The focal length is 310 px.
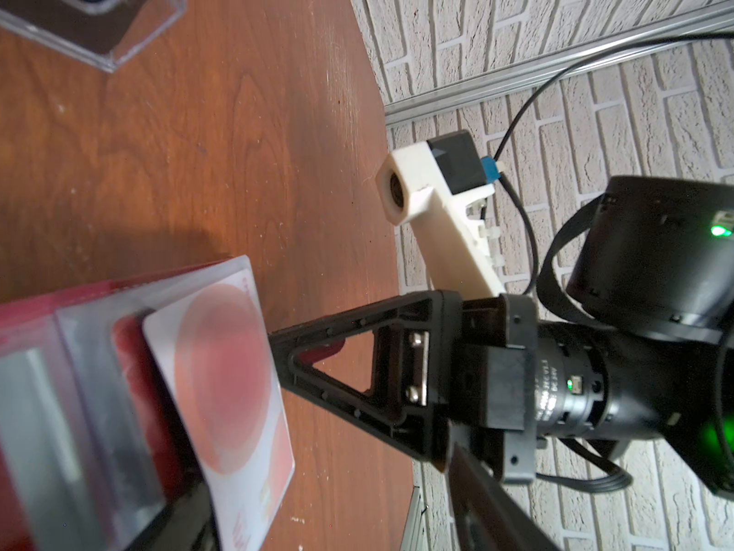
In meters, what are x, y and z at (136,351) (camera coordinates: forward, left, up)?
(0.065, 0.053, -0.016)

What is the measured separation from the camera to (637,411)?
0.155 meters

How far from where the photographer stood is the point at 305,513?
0.174 meters

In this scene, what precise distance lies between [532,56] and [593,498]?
2.433 feet

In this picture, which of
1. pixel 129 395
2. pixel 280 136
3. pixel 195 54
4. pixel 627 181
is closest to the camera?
pixel 129 395

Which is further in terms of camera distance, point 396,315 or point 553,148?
point 553,148

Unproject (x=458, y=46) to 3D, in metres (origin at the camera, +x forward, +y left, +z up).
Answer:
(0.574, -0.159, 0.377)

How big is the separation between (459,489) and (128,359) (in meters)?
0.089

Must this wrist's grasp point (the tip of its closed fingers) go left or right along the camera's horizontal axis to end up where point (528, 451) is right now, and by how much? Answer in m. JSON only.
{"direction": "right", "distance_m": 0.067}

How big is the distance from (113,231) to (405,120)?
27.45 inches

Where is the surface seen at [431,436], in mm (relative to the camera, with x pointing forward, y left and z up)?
(125, -25, -61)

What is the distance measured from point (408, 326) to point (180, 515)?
9.5 centimetres

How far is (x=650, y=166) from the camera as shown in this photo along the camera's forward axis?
581 mm

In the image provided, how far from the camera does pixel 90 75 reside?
84 millimetres

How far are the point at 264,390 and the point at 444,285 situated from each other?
4.28 inches

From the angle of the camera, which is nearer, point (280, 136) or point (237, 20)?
point (237, 20)

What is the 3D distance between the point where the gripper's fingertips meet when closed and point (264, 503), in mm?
31

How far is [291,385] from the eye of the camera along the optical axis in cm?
12.7

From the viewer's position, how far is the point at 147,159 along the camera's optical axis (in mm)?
99

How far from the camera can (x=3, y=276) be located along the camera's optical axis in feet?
0.197

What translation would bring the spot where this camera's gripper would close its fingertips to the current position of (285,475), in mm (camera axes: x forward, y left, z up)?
(25, 23, -19)

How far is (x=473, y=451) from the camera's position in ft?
0.404

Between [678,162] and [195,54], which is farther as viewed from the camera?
[678,162]

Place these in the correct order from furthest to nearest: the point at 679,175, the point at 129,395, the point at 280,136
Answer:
the point at 679,175
the point at 280,136
the point at 129,395

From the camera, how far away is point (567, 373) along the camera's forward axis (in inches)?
5.88

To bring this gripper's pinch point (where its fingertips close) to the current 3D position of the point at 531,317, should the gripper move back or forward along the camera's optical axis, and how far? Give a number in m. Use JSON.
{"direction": "forward", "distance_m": 0.031}

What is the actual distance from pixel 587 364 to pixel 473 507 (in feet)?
0.362
